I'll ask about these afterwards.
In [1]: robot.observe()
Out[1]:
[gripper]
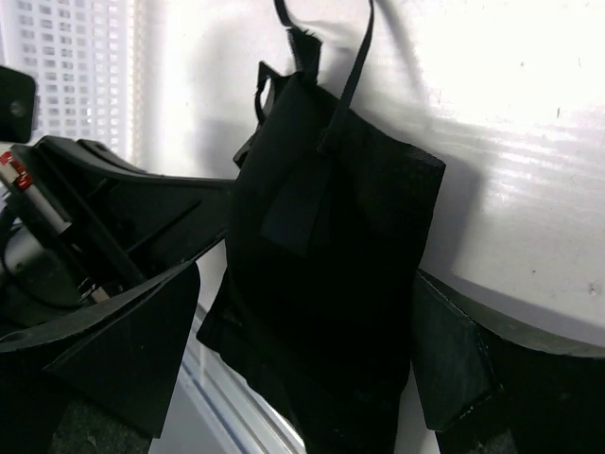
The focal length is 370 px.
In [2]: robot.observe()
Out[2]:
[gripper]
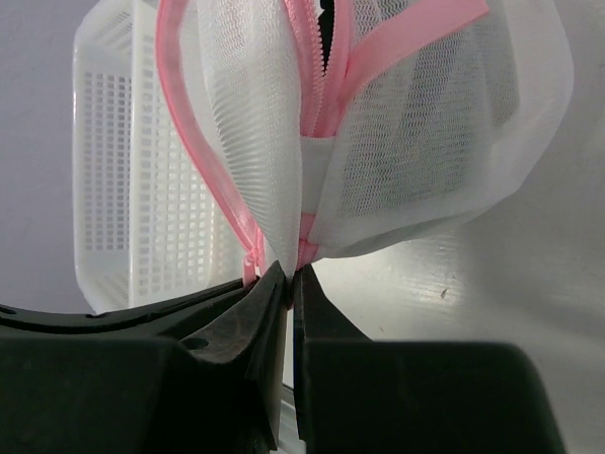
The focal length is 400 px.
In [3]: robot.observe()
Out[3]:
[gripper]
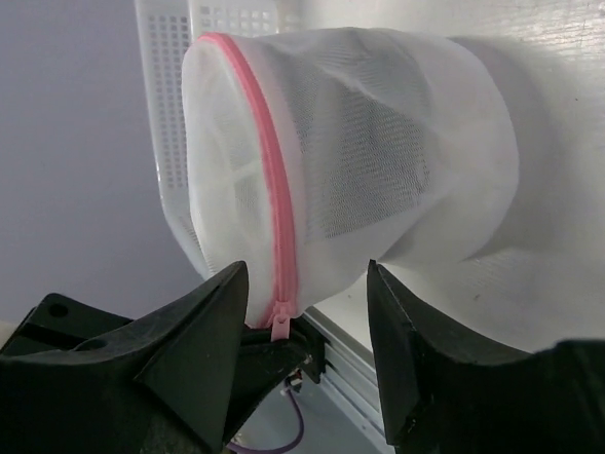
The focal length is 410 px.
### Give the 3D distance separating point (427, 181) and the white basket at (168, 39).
Approx. 51.4 centimeters.

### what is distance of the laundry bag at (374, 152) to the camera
Approx. 17.2 centimeters.

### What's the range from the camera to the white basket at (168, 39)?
Approx. 56.6 centimeters.

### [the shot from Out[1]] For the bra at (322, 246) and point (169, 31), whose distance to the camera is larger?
Point (169, 31).

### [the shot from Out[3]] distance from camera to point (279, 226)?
Approx. 15.8 centimeters.

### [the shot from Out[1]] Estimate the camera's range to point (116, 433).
Approx. 8.9 centimeters.

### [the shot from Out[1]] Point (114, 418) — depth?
Approx. 8.8 centimeters.

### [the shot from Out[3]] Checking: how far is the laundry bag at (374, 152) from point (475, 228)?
Approx. 9.0 centimeters.

